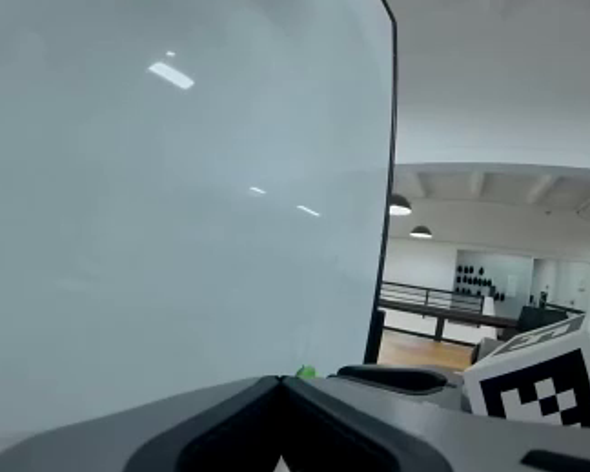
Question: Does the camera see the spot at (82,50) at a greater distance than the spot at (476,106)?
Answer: no

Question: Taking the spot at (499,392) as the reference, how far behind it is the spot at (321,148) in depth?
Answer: approx. 14.5 centimetres

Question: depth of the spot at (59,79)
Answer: approx. 8.3 centimetres

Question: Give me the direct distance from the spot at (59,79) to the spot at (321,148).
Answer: approx. 20.7 centimetres

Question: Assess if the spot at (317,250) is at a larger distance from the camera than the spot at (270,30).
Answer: yes

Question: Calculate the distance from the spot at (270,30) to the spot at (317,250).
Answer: approx. 19.1 centimetres

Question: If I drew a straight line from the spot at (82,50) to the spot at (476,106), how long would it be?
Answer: approx. 274.2 centimetres

